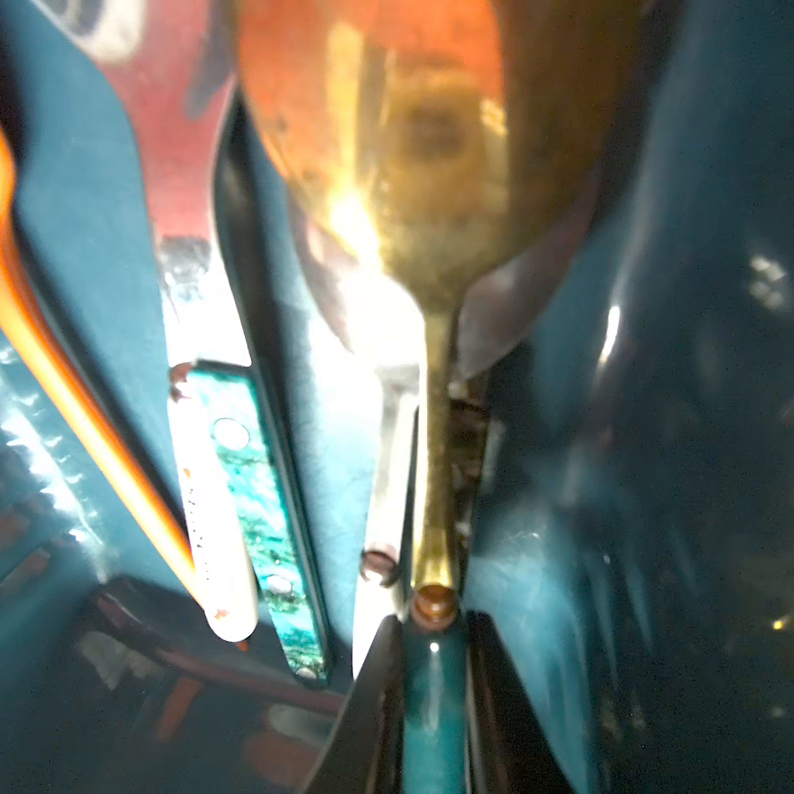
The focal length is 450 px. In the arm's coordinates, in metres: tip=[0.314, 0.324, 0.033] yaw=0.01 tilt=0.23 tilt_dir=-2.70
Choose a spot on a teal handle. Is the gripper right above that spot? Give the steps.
Teal handle: pixel (255, 467)
Where the gripper would land: (437, 643)
Offset right in the picture: about -0.038 m
Offset up in the picture: about 0.034 m
Picture right, in the arm's axes = (cos(yaw), sin(yaw)) = (cos(0.01), sin(0.01)) = (1.000, 0.010)
Picture up, in the arm's axes = (-sin(yaw), cos(yaw)) = (-0.010, 1.000)
Move = offset right * picture right + offset up * picture up = -0.038 * (1.000, 0.010) + 0.034 * (-0.010, 1.000) = (-0.038, 0.034) m
Goal = tip + move = (0.314, 0.324) + (-0.038, 0.034) = (0.276, 0.358) m
Length of the move = sqrt((-0.038)^2 + 0.034^2) = 0.051 m
Lined up (within 0.02 m)? 0.051 >= 0.02, so no
